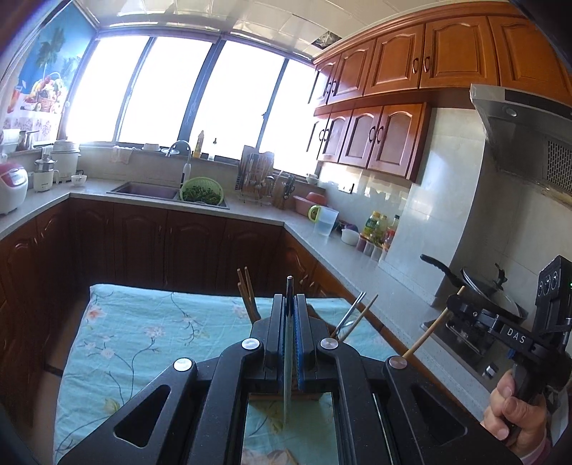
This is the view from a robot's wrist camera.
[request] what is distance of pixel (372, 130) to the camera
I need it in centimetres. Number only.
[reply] 121
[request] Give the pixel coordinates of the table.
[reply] (143, 333)
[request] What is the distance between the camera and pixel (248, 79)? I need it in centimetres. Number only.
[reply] 163
